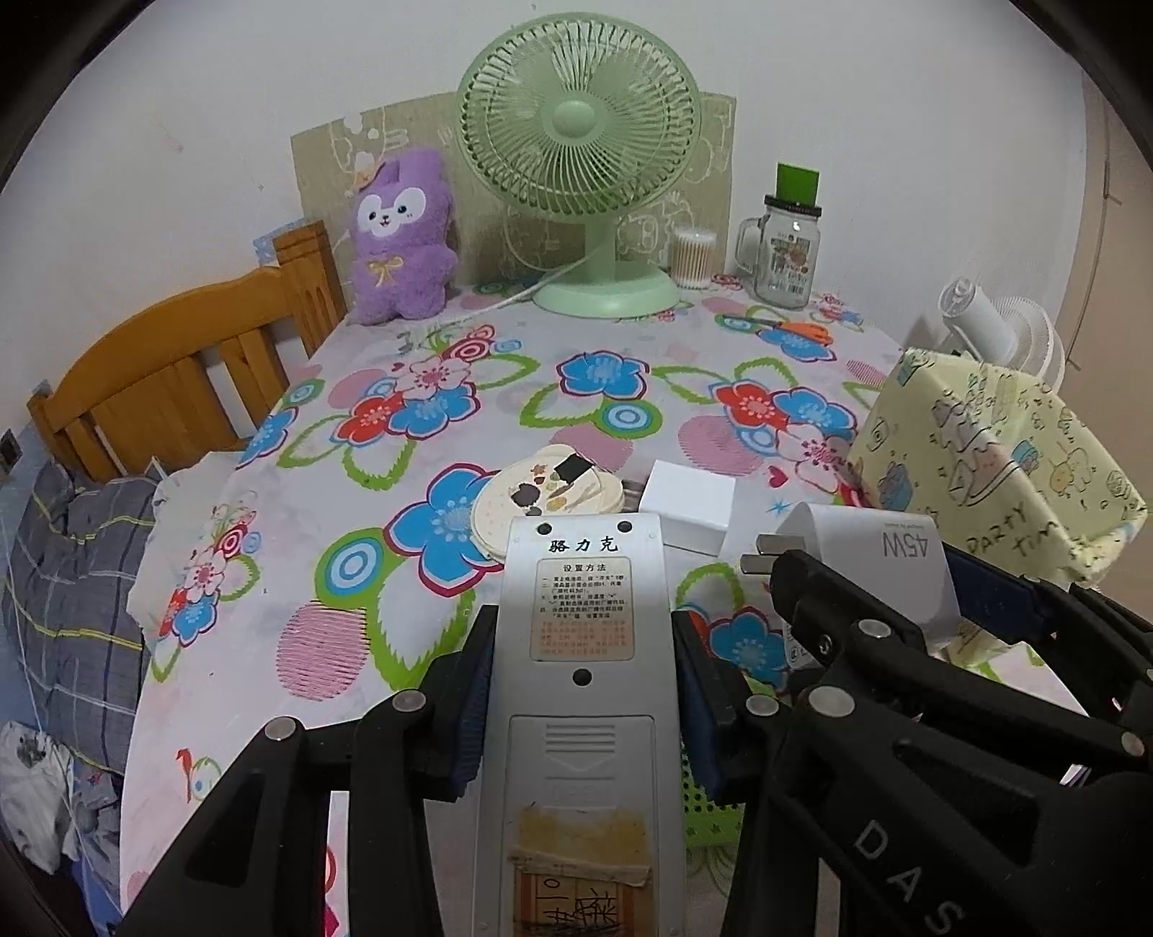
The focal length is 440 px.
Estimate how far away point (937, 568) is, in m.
0.10
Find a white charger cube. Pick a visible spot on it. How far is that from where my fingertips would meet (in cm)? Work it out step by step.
Where the fingertips would meet: at (580, 619), depth: about 13.1 cm
White charger cube: at (690, 502), depth: about 21.3 cm
Forward = object depth - fingertip depth = 21.3 - 13.1 = 8.2 cm
Right of the fingertips: about 5.4 cm
Down from the fingertips: about -3.5 cm
Distance = sqrt(forward^2 + right^2 + down^2) = sqrt(8.2^2 + 5.4^2 + (-3.5)^2) = 10.4 cm
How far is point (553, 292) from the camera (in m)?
0.45
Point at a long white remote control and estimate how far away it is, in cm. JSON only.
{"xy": [582, 821], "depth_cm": 7.5}
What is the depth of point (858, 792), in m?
0.04
